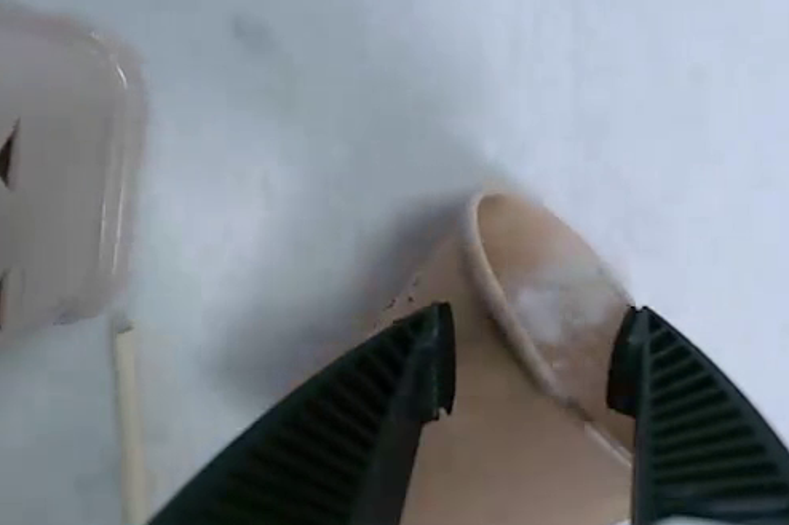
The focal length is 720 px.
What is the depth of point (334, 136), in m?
0.17
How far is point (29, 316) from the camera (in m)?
0.15
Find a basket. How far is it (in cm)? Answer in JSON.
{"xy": [51, 179], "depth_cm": 14.2}
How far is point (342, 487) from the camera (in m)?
0.09
